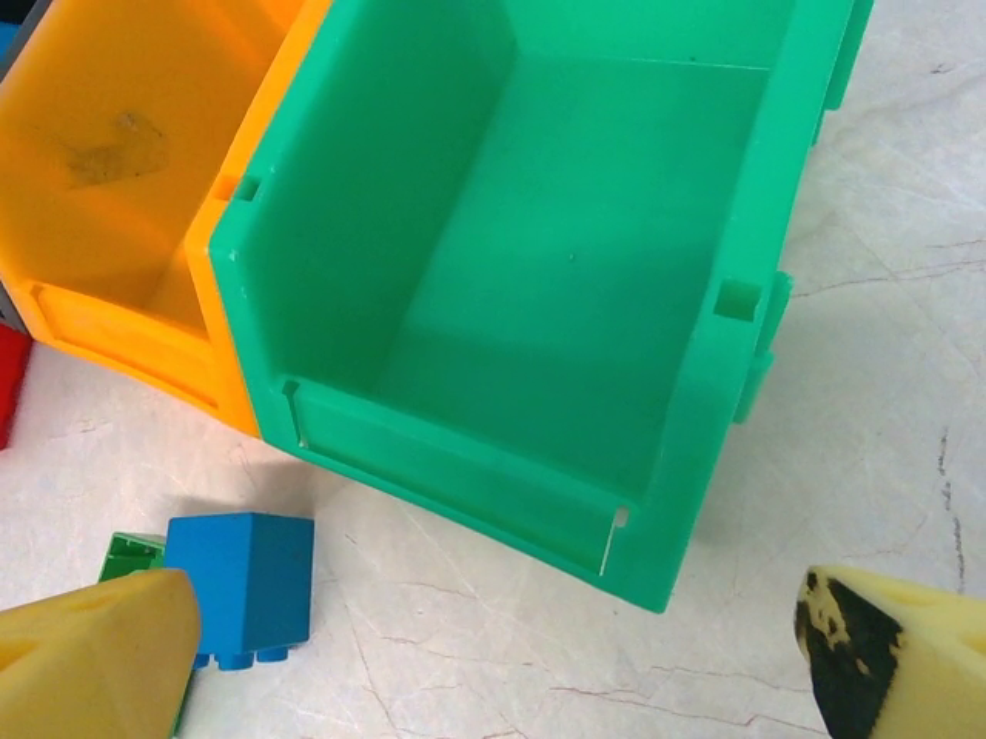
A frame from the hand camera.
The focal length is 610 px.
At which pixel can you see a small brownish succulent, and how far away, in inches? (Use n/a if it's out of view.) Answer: n/a
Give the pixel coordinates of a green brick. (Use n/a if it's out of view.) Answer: (131, 551)
